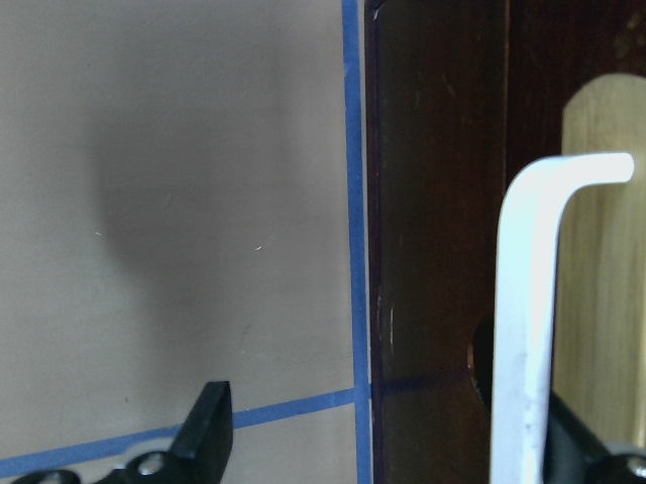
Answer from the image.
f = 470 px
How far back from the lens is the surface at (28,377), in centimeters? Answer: 24.7 cm.
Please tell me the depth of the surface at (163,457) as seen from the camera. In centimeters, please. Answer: 10.4 cm.
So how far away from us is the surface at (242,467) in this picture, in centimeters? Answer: 29.0 cm.
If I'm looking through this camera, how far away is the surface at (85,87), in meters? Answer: 0.237 m.
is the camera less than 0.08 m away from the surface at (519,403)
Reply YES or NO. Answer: NO.
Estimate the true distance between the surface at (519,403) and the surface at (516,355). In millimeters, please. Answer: 12 mm.
